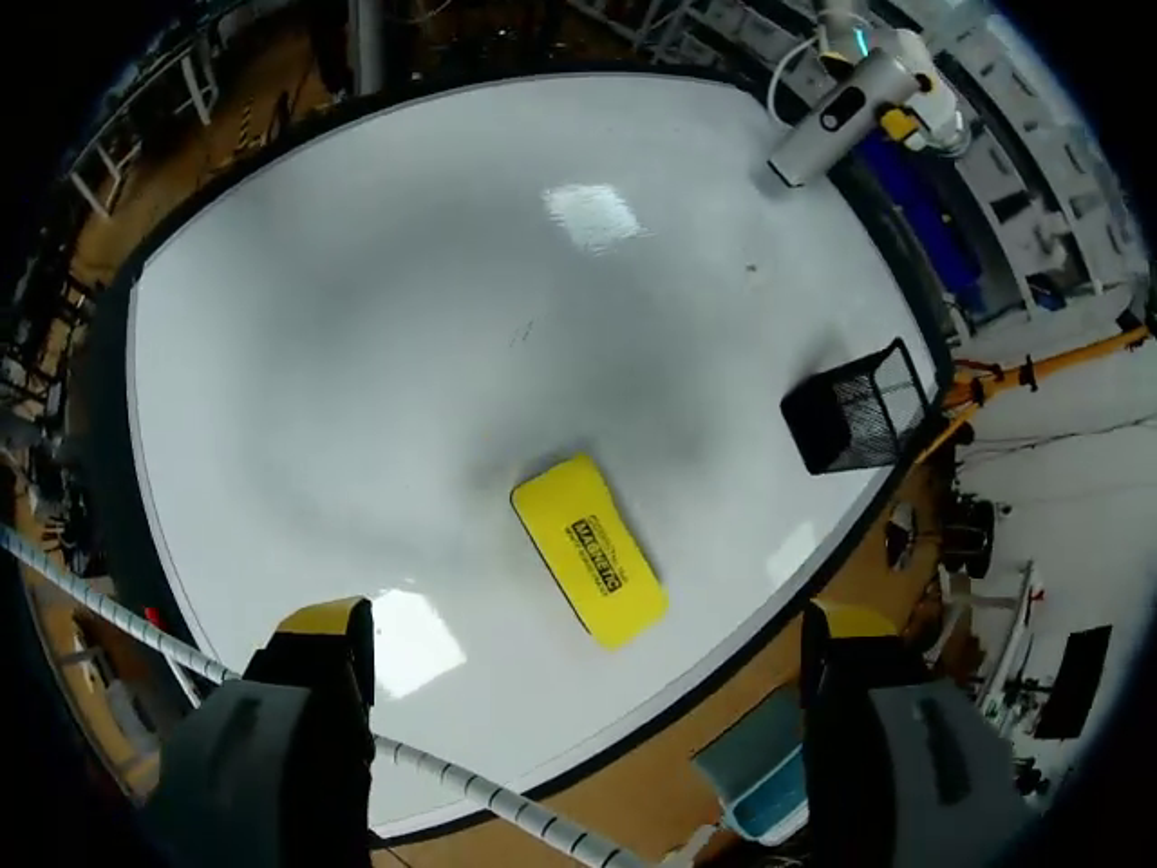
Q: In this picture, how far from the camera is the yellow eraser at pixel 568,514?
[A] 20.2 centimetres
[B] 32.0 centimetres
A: A
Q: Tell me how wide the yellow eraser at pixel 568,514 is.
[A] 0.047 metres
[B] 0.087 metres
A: A
